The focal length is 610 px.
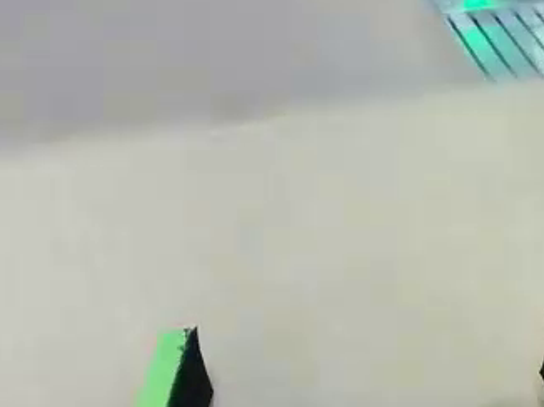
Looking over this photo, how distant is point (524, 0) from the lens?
0.69 metres

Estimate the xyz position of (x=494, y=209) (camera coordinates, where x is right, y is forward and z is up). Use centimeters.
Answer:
(7.6, 19.7, -0.2)

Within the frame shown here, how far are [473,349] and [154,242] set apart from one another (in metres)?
0.10

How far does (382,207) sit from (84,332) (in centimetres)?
10.4

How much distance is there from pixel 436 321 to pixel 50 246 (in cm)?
12.7

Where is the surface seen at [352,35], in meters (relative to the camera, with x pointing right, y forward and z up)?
(0.057, 0.419, 0.120)

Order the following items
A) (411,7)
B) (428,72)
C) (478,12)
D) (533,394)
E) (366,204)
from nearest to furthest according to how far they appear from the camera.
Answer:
(533,394)
(366,204)
(428,72)
(411,7)
(478,12)

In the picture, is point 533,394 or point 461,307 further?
point 461,307

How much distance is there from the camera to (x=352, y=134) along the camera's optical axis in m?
0.22

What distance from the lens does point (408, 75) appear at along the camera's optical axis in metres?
0.39

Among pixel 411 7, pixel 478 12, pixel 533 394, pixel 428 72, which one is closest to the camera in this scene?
pixel 533 394

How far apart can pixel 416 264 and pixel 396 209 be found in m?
0.02

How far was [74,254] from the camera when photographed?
192 millimetres

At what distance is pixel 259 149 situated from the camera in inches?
8.70

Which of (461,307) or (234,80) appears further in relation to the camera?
(234,80)

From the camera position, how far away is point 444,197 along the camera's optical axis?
0.660 feet

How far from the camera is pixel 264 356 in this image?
6.52 inches

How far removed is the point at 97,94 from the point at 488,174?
280 millimetres

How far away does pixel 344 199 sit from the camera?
204 mm

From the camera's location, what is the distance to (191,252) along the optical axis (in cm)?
19.1

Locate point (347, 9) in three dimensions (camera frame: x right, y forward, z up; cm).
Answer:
(5.6, 44.6, 14.9)

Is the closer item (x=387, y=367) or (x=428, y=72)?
(x=387, y=367)

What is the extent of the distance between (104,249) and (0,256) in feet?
0.12
